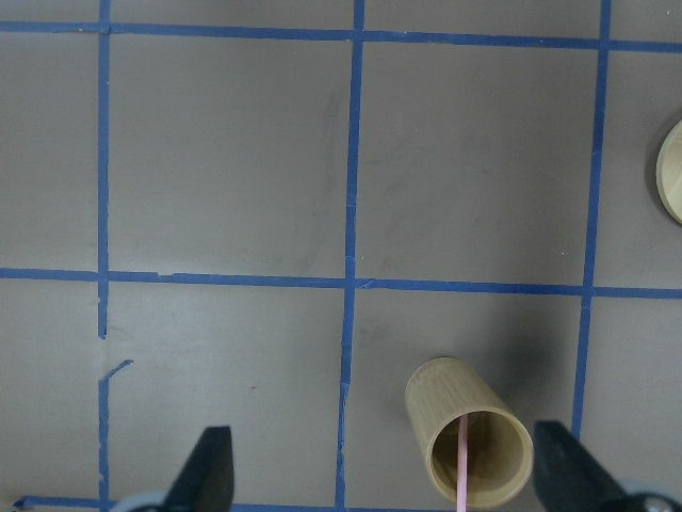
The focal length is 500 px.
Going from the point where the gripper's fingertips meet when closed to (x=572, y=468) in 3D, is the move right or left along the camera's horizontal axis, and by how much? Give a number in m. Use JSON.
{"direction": "right", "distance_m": 0.044}

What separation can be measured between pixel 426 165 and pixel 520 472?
0.918ft

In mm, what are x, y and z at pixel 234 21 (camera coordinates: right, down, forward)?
(-103, -223, 471)

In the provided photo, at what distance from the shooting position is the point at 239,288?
0.49 metres

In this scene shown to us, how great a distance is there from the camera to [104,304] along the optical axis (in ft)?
1.62

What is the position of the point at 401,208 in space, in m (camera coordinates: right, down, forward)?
(0.057, -0.047, 0.487)

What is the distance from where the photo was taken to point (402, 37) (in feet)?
1.55

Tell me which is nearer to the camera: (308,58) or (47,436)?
(308,58)

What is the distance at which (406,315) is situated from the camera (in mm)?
496

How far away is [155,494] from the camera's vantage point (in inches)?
20.08

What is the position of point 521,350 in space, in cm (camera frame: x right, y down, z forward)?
(18.0, 9.5, 49.9)

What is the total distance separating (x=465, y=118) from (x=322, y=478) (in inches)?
15.28

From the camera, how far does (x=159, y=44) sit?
1.550ft

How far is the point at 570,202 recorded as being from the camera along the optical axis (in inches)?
19.17

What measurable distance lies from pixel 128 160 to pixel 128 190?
2.9 centimetres

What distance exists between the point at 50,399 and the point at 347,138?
1.308 feet

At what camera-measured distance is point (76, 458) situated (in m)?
0.51

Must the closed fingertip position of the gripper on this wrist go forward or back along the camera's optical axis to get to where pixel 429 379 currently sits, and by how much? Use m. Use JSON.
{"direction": "forward", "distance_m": 0.295}

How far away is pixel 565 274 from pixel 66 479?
1.801ft

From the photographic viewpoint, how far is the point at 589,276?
493 millimetres

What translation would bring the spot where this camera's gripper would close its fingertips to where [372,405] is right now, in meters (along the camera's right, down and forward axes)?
(0.018, 0.094, 0.343)

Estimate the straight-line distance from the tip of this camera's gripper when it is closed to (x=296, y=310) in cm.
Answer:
34.0

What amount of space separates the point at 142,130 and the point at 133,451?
323 millimetres
